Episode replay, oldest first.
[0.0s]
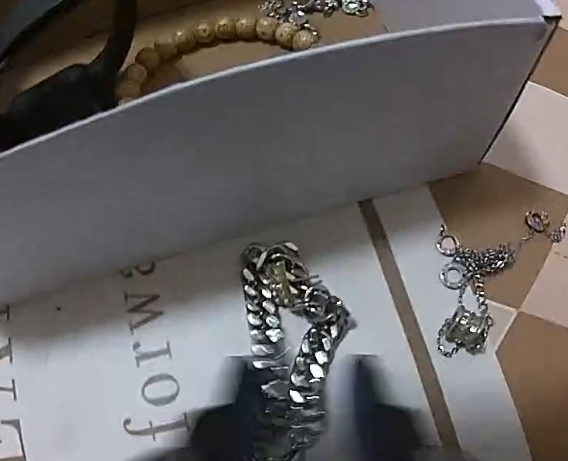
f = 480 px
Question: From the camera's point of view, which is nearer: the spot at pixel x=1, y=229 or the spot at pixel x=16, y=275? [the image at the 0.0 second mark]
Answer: the spot at pixel x=1, y=229

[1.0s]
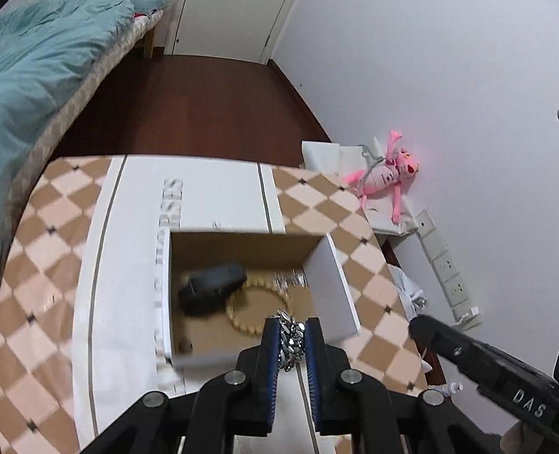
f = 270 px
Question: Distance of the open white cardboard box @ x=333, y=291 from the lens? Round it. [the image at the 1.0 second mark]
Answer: 0.29 m

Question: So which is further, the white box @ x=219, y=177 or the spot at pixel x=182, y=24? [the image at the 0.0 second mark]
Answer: the spot at pixel x=182, y=24

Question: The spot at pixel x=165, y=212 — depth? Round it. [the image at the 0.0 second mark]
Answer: 0.12 m

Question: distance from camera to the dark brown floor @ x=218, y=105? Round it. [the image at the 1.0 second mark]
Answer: 1.43 m

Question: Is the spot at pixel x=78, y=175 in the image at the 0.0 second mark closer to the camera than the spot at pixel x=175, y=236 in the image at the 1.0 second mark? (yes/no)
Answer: yes

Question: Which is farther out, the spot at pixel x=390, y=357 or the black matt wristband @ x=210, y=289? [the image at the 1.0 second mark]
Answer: the spot at pixel x=390, y=357

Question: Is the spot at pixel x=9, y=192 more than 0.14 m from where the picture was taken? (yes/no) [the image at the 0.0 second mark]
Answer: no

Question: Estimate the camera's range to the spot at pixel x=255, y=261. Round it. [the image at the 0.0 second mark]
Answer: 0.14 m

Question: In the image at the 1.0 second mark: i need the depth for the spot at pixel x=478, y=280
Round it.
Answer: 0.65 m

